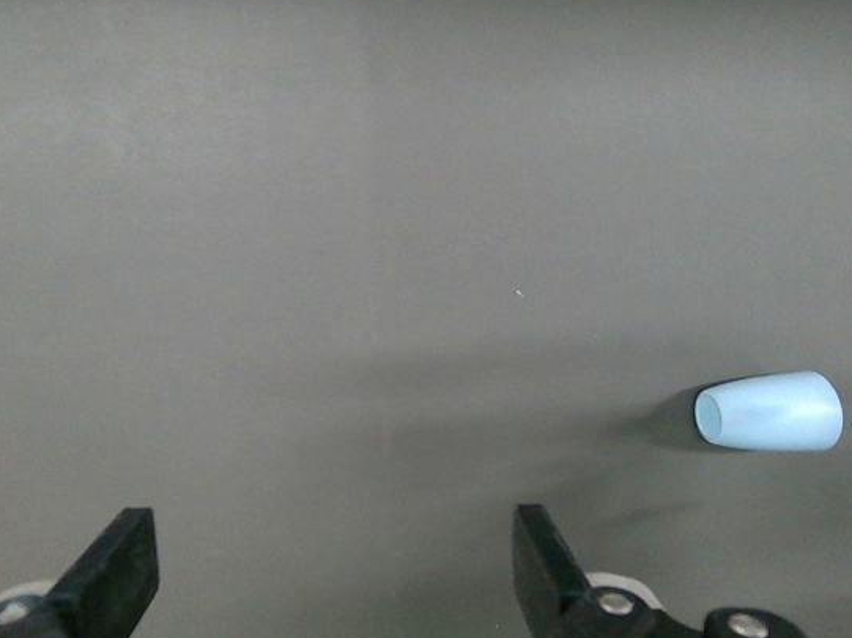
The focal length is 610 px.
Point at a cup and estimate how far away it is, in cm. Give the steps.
Pixel: (772, 411)
Edges: (768, 375), (768, 451)
Span in the image = 451 - 375 = 76 px
Physical span ~ 7.2 cm
Depth = focal length * physical span / span in the image = 610 * 7.2 / 76 = 57.8 cm
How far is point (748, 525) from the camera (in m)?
0.66
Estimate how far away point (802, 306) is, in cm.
62.3
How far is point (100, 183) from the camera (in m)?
0.51
